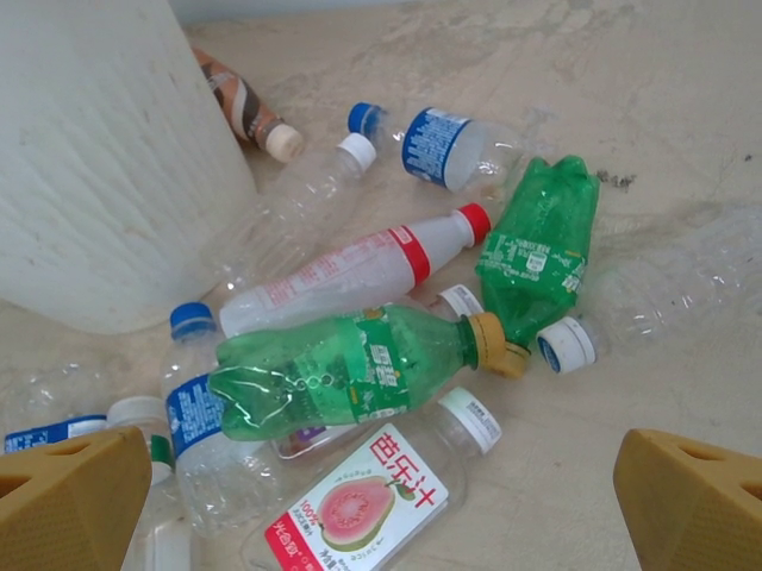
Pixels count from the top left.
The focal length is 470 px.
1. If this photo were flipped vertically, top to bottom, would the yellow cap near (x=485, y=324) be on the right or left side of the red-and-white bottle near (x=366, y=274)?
right
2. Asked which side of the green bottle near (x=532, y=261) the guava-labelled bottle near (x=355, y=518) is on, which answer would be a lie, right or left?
right
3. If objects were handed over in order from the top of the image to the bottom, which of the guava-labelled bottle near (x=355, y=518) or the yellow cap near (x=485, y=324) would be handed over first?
the yellow cap
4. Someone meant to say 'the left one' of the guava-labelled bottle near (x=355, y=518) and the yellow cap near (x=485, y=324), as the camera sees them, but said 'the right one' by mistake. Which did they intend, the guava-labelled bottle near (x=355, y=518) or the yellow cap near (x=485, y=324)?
the guava-labelled bottle
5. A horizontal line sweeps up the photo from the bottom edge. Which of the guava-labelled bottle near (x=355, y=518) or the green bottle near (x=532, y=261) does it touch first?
the guava-labelled bottle
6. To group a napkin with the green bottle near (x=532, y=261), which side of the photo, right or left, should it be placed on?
right
